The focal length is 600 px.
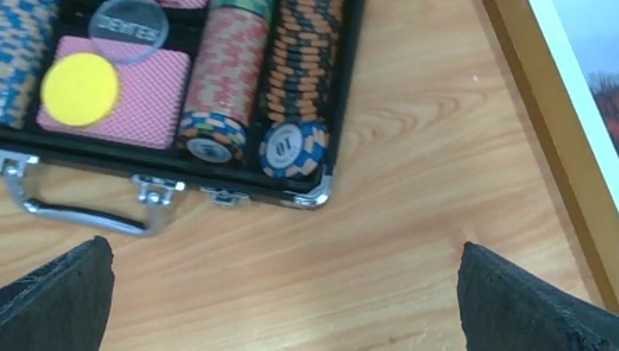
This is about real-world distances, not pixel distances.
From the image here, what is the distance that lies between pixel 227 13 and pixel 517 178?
0.205 metres

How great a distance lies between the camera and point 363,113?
395 millimetres

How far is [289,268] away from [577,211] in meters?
0.175

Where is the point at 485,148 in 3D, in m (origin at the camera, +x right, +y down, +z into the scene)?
(0.110, -0.017, 0.384)

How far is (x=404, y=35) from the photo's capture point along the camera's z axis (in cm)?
40.6

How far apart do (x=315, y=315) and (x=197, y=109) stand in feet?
0.470

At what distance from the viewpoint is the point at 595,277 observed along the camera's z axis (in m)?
0.358

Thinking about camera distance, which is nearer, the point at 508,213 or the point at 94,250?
the point at 94,250

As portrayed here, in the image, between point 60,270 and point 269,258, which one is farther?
point 269,258

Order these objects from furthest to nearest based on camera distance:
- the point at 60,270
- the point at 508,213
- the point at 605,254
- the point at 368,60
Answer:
the point at 368,60
the point at 508,213
the point at 605,254
the point at 60,270

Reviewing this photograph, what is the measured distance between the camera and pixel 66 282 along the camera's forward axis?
0.116m

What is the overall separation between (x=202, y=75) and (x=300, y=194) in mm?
92

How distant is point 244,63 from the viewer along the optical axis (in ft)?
1.186

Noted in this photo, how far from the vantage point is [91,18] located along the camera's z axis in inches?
15.91

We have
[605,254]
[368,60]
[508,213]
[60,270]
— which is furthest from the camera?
[368,60]

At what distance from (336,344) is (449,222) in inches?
4.01

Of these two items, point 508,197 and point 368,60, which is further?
point 368,60

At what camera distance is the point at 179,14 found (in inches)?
15.64

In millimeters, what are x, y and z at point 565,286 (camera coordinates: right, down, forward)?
(151, 66, 361)

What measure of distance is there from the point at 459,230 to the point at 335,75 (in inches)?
4.78

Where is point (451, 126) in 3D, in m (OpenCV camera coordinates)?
(0.090, -0.031, 0.389)

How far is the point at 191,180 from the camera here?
1.155 ft

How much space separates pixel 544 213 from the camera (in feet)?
1.220
